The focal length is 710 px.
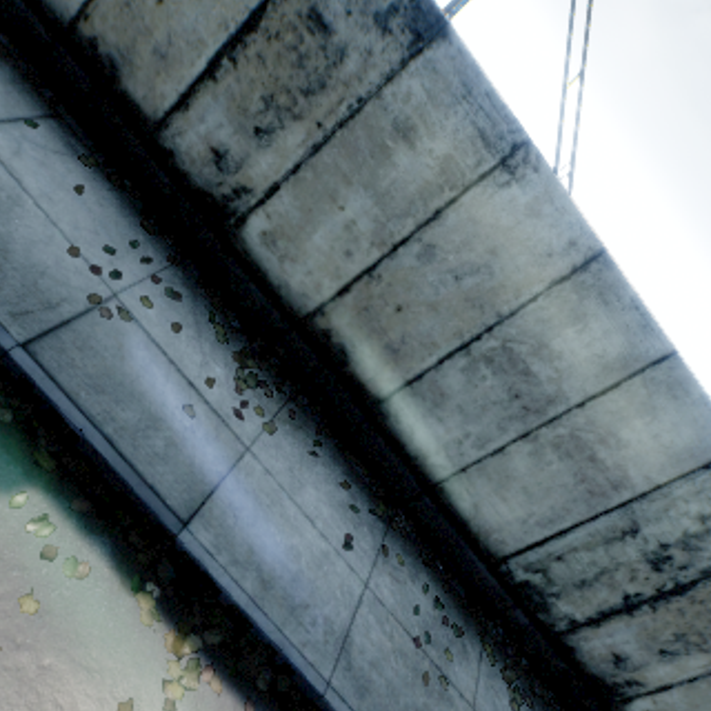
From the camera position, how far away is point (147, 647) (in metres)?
4.86

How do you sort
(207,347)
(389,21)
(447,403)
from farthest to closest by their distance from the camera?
(447,403) → (207,347) → (389,21)

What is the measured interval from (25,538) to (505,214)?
500cm

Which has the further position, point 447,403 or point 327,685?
point 447,403

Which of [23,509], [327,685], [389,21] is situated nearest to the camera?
[23,509]

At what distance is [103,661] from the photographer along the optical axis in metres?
4.54

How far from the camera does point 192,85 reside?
7.26 m

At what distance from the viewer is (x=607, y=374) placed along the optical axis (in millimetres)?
7205

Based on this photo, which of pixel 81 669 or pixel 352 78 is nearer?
pixel 81 669

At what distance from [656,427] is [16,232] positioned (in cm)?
626

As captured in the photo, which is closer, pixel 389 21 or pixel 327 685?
pixel 327 685

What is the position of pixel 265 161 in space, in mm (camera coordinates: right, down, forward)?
(-914, -1894, 7331)

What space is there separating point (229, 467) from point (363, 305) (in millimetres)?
2303

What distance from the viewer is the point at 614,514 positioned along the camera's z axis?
770 centimetres

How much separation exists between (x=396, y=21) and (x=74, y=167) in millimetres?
3353

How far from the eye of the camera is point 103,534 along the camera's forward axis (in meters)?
5.14

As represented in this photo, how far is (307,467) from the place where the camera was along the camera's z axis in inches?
290

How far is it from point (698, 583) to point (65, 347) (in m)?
6.93

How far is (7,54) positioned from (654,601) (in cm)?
898

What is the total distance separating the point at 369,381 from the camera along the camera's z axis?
7.88 m

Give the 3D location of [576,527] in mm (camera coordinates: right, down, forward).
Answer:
(2453, 1951, 7867)

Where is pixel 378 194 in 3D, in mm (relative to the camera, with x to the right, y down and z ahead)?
(211, -1523, 7165)

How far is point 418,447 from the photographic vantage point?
802 centimetres
